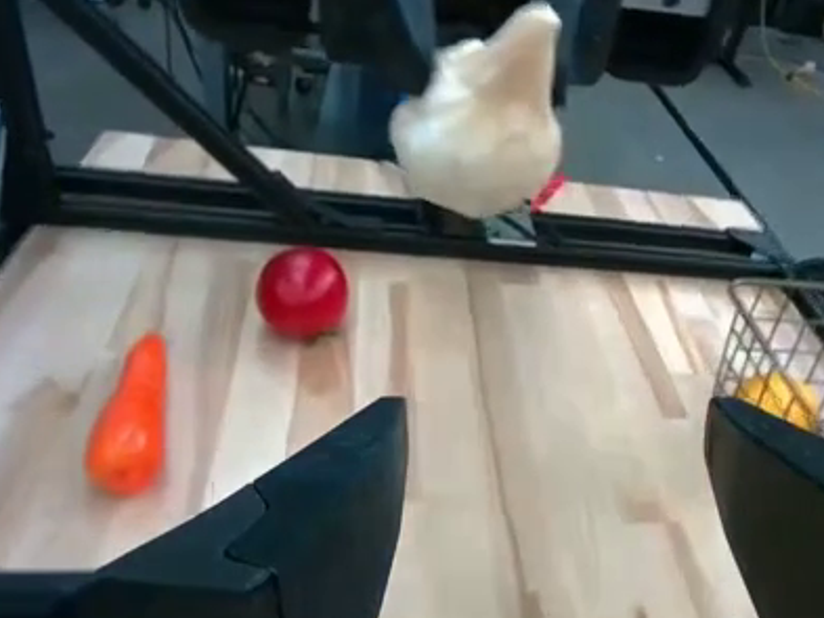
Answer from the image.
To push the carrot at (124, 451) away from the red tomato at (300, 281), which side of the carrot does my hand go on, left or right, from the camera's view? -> Right
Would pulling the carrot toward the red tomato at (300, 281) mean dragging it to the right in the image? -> Yes
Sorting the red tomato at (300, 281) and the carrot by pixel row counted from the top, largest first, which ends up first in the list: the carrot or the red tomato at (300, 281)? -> The carrot
